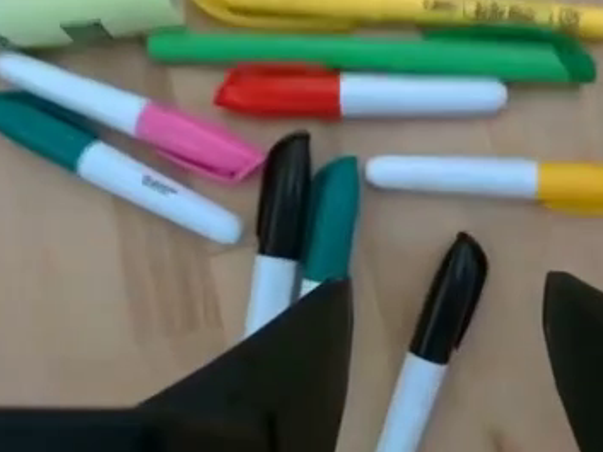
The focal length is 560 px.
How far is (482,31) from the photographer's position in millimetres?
162

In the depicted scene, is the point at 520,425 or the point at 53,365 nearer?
the point at 520,425

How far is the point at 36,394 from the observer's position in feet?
0.613

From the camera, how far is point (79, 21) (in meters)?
0.174

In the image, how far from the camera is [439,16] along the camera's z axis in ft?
0.530

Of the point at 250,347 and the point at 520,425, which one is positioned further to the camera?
the point at 520,425

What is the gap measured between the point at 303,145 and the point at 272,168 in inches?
0.43

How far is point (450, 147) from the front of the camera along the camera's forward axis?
0.168m

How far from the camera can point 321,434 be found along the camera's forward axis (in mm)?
82

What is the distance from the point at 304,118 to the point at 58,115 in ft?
0.247

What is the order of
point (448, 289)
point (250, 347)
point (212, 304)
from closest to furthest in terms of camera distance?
point (250, 347) < point (448, 289) < point (212, 304)

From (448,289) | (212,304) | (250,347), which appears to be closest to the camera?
(250,347)

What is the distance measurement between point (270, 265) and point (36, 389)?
0.085m

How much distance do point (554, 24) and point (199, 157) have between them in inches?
4.51

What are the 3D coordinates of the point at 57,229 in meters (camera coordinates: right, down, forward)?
(-0.075, 0.001, 0.187)

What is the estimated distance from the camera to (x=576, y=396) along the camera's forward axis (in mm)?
85

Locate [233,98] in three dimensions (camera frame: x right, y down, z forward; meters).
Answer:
(-0.020, -0.038, 0.169)

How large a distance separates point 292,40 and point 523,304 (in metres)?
0.108

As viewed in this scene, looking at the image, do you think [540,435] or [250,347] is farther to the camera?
[540,435]

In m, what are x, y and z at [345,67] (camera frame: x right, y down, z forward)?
(0.014, -0.048, 0.166)

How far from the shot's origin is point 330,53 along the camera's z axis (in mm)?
165

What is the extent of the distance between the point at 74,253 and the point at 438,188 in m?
0.115

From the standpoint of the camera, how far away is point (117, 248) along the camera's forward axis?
0.184 metres
